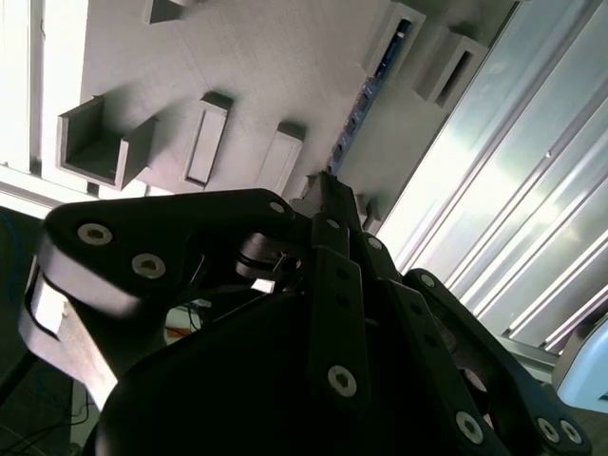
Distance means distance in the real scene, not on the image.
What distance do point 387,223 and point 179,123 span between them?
0.156m

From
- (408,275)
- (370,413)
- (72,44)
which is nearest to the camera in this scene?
(370,413)

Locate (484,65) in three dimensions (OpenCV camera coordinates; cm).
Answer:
(10.3, -9.1, 21.2)

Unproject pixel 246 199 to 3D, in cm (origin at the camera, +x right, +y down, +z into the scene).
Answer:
(-1.7, -0.8, 11.4)

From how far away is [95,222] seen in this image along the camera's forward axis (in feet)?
0.261

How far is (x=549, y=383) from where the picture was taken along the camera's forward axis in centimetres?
35.4

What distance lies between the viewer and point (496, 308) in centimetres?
31.2

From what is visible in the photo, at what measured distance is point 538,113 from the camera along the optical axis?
0.225m

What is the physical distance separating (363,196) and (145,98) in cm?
15.0

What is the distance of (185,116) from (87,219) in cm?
16.7

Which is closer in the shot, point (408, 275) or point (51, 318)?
point (51, 318)

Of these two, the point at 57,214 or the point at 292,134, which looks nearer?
the point at 57,214

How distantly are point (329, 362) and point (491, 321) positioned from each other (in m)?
0.302

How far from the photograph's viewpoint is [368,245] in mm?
127

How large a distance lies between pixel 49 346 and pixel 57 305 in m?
0.015

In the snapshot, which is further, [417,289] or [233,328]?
[417,289]

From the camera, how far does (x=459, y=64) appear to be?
0.192m

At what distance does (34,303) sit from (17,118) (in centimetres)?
22.2

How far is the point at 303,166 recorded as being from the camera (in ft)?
0.805

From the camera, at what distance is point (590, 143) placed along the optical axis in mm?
235

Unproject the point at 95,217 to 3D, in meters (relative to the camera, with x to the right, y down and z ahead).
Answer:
(-0.045, -0.002, 0.081)

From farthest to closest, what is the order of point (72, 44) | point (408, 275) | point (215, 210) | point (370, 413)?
point (72, 44) > point (408, 275) > point (215, 210) > point (370, 413)

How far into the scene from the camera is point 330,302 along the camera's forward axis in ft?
0.277
